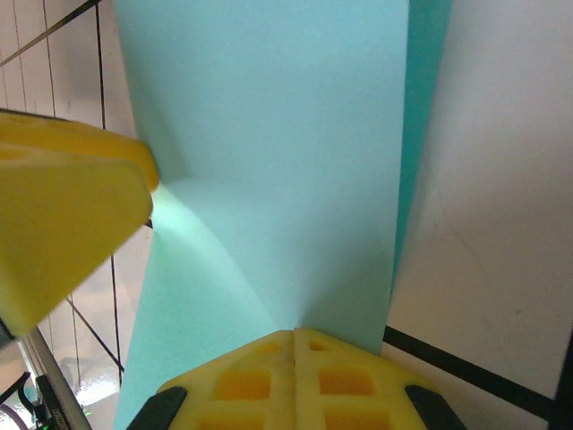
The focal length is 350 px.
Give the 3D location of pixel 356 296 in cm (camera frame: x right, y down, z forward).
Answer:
(1.6, 1.7, 8.0)

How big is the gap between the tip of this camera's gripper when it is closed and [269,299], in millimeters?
15

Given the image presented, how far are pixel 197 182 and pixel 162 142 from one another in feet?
0.098

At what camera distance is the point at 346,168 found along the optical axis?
0.250ft

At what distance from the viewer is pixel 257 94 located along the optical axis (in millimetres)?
92

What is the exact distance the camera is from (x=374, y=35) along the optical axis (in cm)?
6.7

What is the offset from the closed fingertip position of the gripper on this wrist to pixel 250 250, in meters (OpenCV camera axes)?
(-0.013, -0.025, 0.010)

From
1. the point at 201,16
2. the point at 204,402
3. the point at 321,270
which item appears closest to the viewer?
the point at 204,402

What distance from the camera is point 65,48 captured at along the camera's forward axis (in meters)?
0.211

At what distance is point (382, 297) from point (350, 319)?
0.011 m

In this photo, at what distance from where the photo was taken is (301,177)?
8.5 centimetres

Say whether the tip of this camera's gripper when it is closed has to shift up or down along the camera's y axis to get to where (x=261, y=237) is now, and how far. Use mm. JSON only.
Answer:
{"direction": "up", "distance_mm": 29}

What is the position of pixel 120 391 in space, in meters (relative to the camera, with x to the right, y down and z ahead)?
(-0.102, 0.106, 0.217)

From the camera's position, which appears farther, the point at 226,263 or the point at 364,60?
the point at 226,263

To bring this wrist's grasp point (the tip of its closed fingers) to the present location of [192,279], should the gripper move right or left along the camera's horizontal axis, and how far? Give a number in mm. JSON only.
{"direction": "left", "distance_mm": 36}

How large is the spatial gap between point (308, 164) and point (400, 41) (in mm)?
31

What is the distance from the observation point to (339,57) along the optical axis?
7.3cm

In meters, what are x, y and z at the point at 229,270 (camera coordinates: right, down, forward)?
(-0.018, 0.017, 0.112)

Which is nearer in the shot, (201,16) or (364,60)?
(364,60)

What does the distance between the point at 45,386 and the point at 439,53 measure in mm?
508

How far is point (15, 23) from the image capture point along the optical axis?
11.77 inches

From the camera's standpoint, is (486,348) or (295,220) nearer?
(486,348)

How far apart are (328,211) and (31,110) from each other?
32.5 cm

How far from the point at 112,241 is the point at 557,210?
8.7 centimetres

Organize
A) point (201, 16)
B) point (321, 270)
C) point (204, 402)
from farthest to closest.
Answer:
point (201, 16) → point (321, 270) → point (204, 402)

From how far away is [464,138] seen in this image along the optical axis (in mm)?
61

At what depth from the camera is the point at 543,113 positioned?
0.052m
